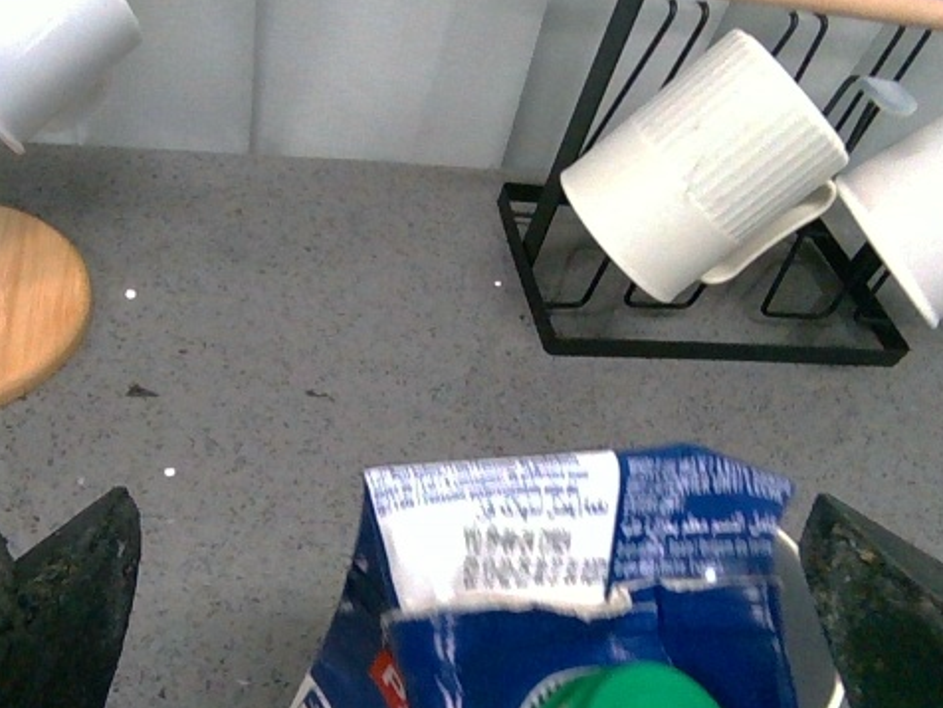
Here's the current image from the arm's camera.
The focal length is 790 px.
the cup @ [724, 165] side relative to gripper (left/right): right
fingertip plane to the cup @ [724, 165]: 246 millimetres
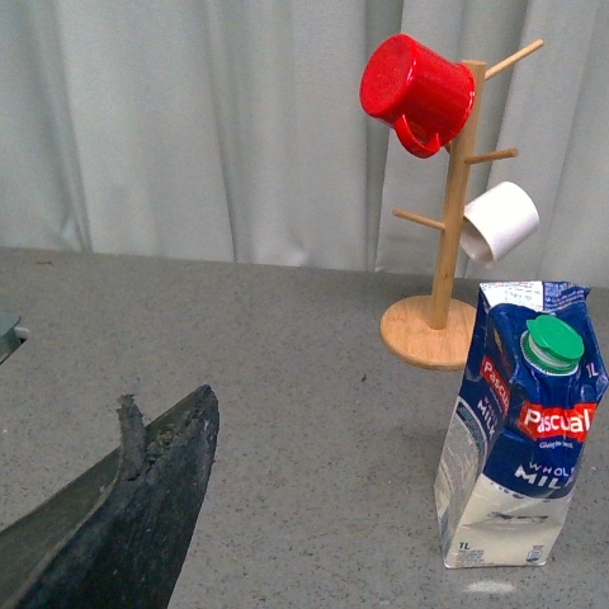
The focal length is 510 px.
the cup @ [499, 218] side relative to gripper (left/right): right
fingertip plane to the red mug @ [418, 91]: 341 millimetres
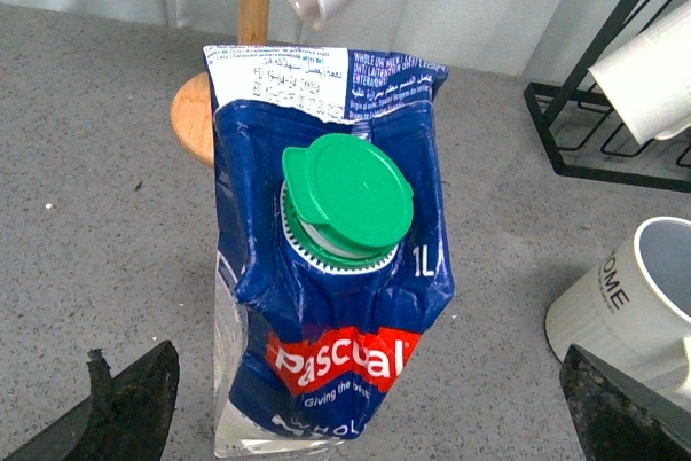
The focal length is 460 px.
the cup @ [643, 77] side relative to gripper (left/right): right
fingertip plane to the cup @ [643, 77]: 304 millimetres
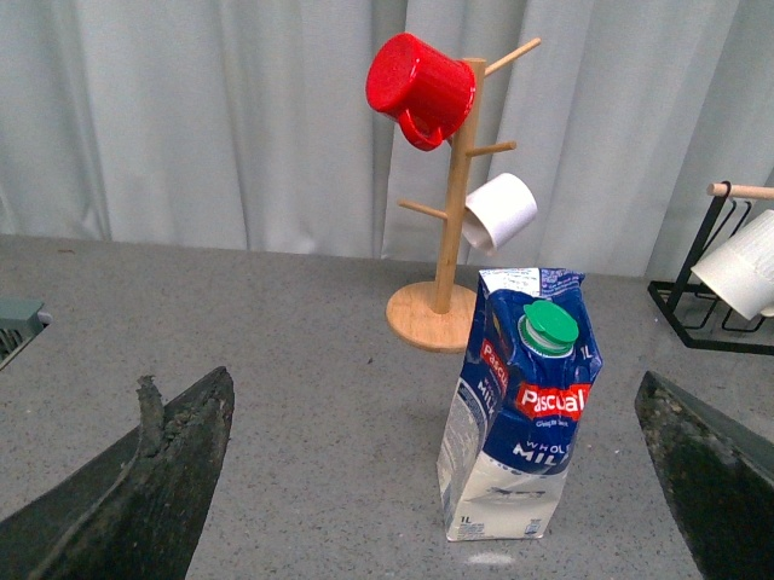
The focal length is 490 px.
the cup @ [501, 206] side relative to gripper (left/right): right
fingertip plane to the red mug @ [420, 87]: 340 millimetres
